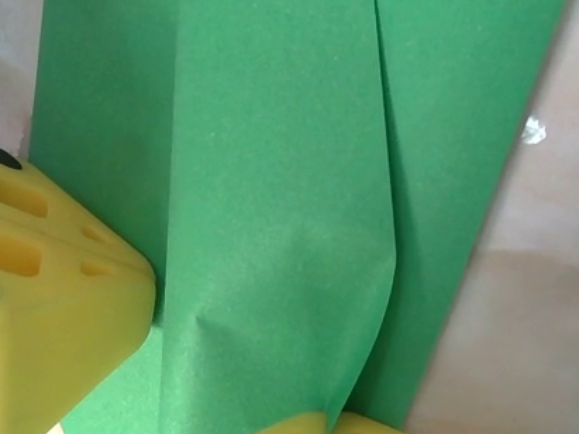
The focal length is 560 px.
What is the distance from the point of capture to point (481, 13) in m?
0.071

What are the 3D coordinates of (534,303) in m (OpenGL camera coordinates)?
(0.033, -0.012, -0.073)

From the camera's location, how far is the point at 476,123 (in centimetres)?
7.4

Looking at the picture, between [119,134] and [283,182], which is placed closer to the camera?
[283,182]

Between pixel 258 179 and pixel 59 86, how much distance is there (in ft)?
0.170

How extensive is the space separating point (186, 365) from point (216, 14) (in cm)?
6.2

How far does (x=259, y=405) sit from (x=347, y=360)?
2.0 cm

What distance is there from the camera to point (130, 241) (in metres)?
0.114

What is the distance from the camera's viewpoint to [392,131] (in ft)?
0.265

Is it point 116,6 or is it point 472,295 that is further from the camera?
point 116,6

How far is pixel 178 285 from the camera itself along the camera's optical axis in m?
0.104

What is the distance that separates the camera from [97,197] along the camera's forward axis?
0.384 feet

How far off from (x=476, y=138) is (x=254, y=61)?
3.8 cm

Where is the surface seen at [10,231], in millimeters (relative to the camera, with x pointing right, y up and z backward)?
(-44, -2, -91)

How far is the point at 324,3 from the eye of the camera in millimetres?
82

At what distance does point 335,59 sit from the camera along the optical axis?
83mm

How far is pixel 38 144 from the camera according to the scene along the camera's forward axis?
12.2cm

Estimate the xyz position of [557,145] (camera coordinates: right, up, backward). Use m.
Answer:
(0.034, 0.009, -0.068)

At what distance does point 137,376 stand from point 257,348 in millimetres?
34

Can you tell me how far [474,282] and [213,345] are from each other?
0.158 ft
